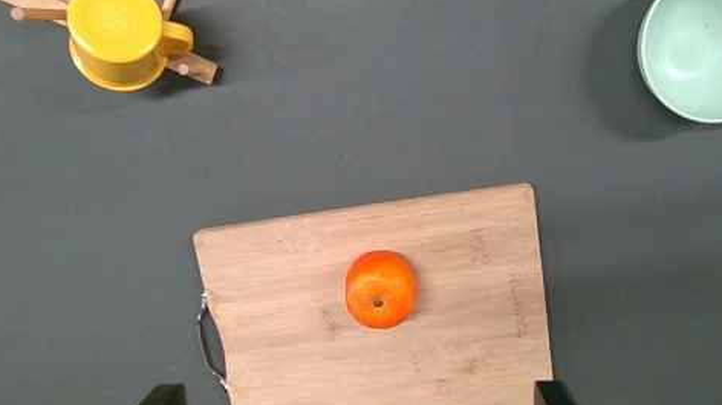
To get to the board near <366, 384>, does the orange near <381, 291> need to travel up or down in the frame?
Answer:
down
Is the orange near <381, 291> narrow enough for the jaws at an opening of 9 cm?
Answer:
Yes
